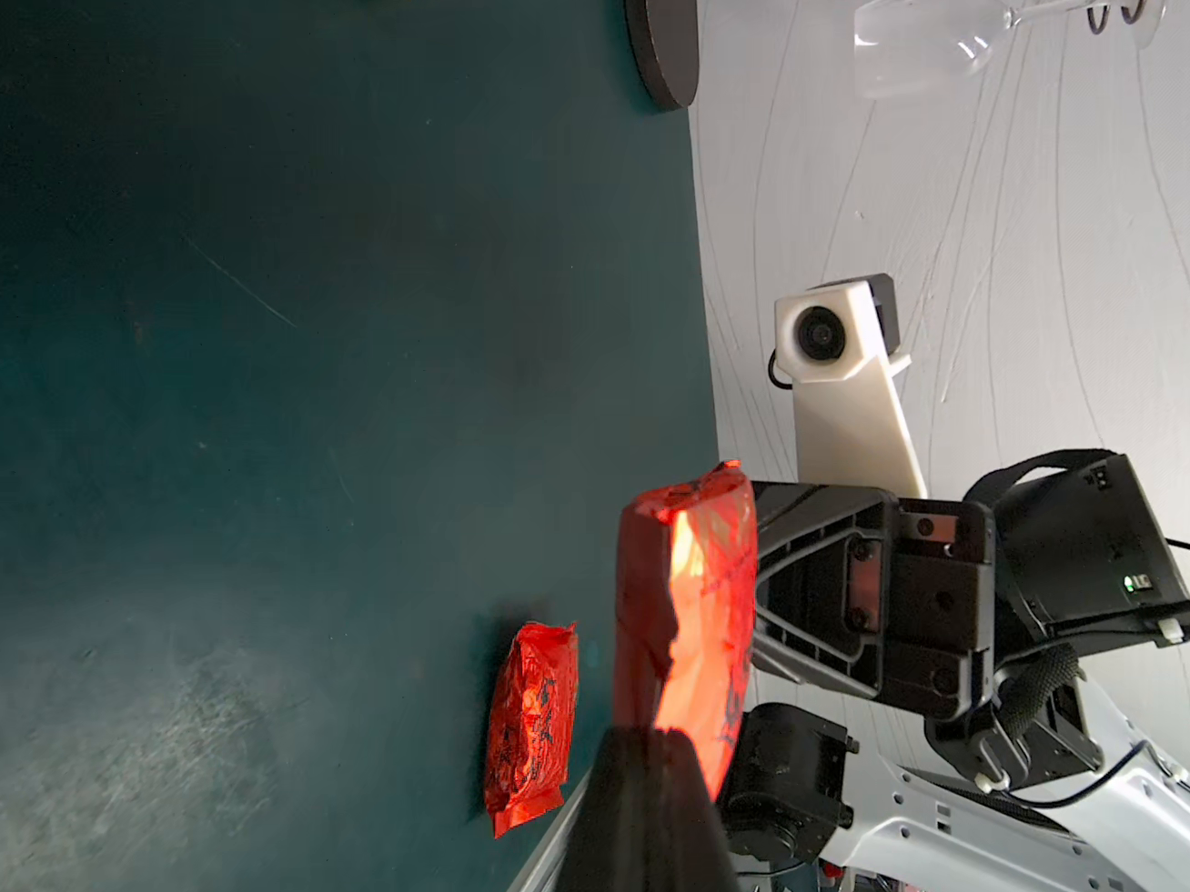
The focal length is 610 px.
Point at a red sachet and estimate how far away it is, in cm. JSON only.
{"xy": [540, 675], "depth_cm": 32.1}
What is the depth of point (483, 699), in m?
0.315
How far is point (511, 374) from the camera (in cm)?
34.2
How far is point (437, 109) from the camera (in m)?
0.293
